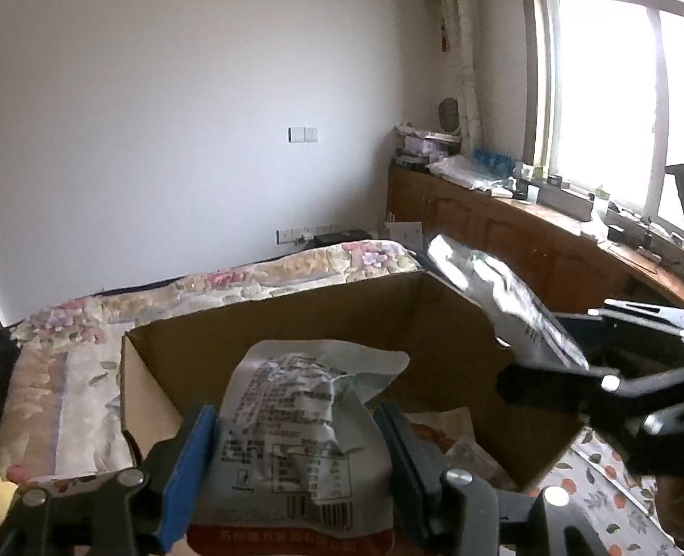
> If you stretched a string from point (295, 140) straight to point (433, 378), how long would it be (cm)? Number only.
175.3
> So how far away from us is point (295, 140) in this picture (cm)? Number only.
183.6
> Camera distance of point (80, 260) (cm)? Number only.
148.8
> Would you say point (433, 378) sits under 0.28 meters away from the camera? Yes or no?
No
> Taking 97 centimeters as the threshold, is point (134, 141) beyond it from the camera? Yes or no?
Yes
